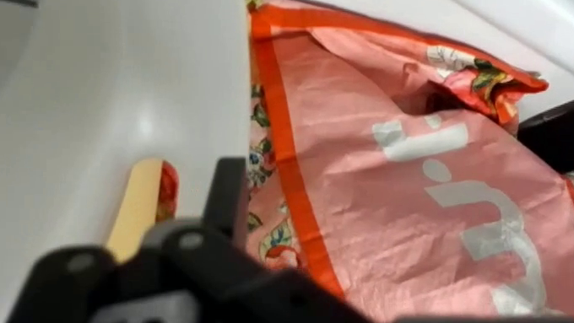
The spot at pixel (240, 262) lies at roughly 110 mm from the camera.
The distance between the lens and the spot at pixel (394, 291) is 290 mm.
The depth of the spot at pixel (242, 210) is 137 mm.
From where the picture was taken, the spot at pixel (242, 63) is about 200 mm away.
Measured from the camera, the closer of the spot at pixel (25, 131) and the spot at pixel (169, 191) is the spot at pixel (25, 131).
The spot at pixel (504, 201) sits 327 mm from the camera.
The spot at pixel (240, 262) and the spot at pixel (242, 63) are 103 mm apart.
